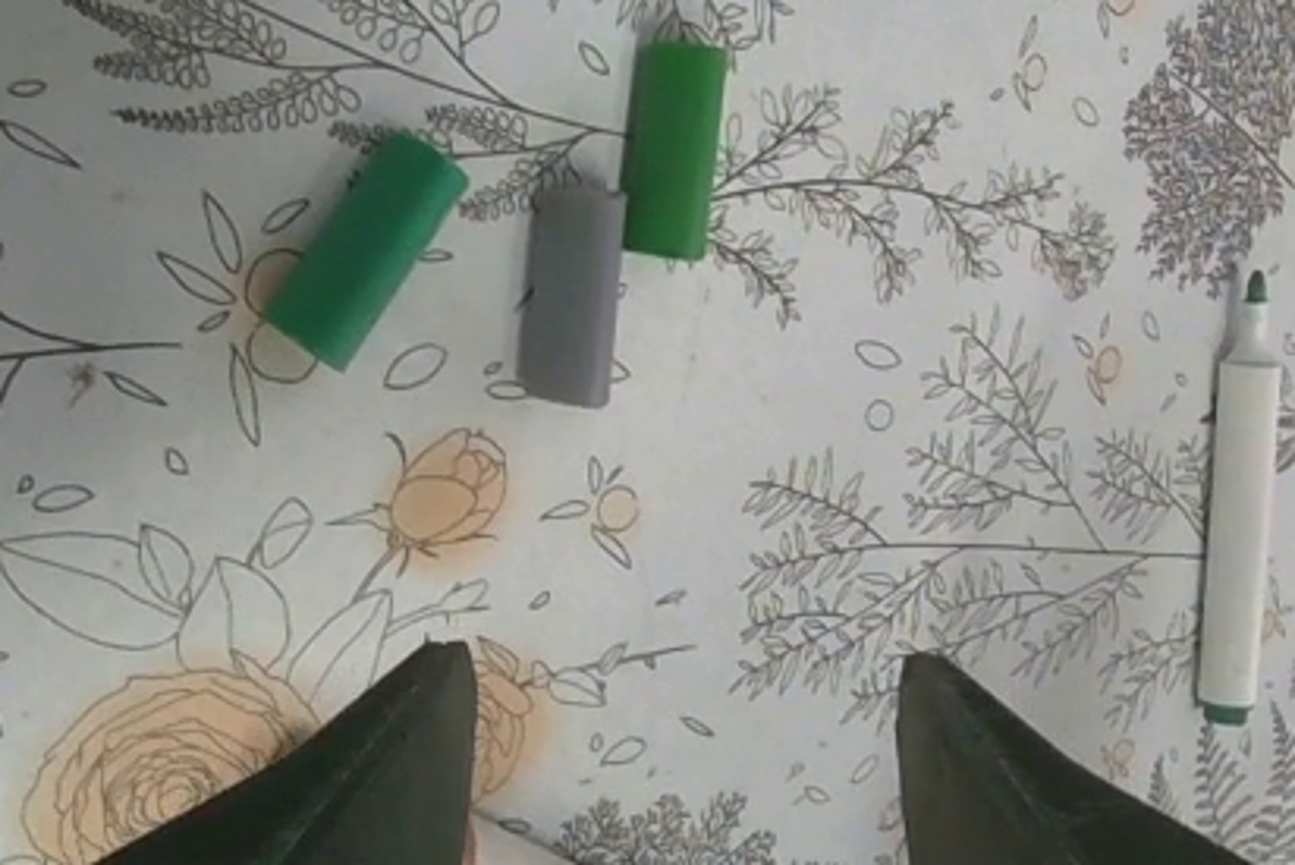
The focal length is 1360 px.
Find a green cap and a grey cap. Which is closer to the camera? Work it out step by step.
Green cap: at (369, 243), depth ≈ 17.0 cm
Grey cap: at (564, 366), depth ≈ 19.4 cm
Depths: 17.0 < 19.4
Closer: green cap
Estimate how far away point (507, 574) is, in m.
0.21
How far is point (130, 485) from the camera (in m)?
0.17
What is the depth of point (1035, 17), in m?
0.24
